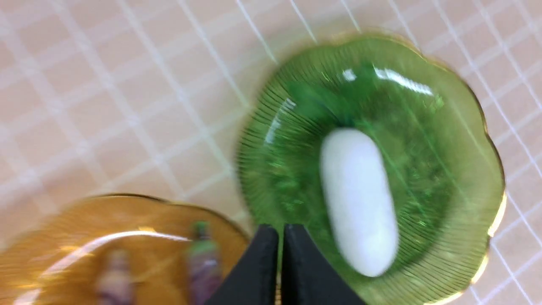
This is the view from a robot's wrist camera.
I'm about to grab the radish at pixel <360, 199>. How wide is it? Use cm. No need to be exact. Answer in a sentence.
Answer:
The radish at pixel <360, 199> measures 5cm across.
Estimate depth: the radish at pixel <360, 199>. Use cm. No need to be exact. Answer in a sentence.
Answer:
Measured from the camera, the radish at pixel <360, 199> is 29cm away.
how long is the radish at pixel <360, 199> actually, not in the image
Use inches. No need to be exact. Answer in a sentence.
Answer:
A ruler laid along the radish at pixel <360, 199> would read about 5in.
